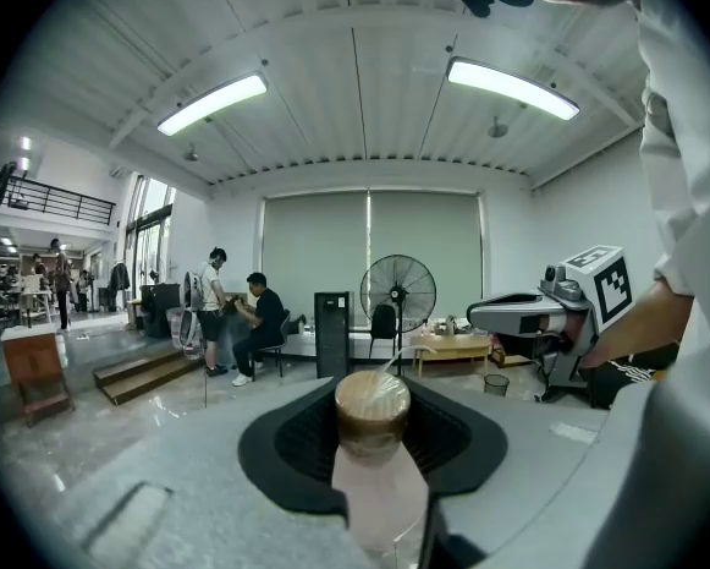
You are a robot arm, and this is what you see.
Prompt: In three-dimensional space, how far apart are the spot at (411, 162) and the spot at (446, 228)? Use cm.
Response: 109 centimetres

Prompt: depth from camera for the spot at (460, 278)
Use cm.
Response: 248 centimetres

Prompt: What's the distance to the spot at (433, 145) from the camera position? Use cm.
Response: 190 centimetres

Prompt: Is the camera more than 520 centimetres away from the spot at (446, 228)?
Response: no

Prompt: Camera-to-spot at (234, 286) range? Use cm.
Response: 267 centimetres

